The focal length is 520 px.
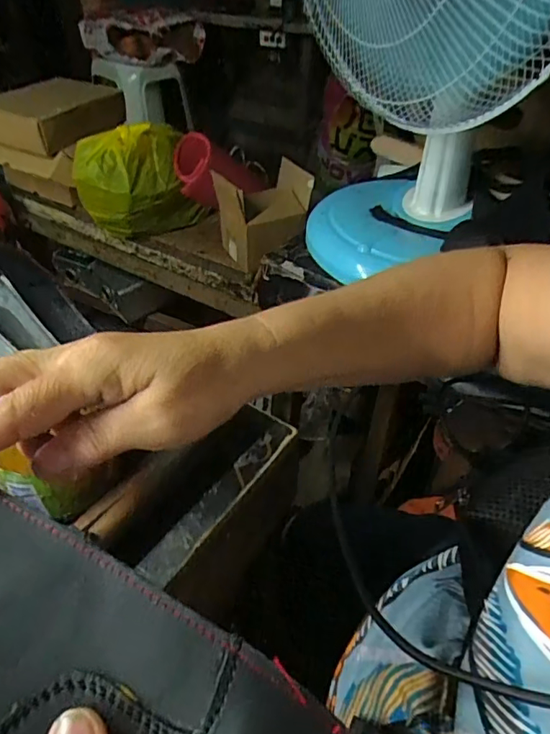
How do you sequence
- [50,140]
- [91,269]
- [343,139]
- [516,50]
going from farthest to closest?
[343,139] > [91,269] > [50,140] > [516,50]

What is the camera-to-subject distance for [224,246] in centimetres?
108.7

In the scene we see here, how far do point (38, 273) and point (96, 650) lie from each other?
0.409 metres

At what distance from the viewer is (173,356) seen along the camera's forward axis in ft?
0.717

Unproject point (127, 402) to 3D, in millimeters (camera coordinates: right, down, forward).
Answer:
(-61, 15, 213)

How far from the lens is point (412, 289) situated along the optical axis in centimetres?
31.4

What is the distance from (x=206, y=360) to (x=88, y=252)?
120.8 centimetres

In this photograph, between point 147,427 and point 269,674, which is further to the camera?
point 147,427

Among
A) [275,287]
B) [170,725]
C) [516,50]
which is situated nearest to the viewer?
[170,725]

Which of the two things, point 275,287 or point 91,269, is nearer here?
point 275,287

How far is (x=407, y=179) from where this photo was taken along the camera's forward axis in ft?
2.691

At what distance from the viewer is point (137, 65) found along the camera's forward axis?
2.006 meters

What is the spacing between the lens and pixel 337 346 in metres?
0.282

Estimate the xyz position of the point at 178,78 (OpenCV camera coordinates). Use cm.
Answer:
(-40.2, -119.9, 215.2)

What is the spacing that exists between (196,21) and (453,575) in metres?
2.329

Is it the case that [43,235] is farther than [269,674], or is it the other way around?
[43,235]

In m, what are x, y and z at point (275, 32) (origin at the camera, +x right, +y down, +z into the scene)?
(0.001, -1.293, 2.011)

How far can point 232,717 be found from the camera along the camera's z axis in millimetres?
158

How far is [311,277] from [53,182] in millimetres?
823

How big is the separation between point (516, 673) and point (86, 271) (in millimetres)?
1367

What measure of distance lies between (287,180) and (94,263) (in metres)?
0.597

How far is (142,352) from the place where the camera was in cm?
21.6

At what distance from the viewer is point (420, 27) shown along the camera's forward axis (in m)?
0.459
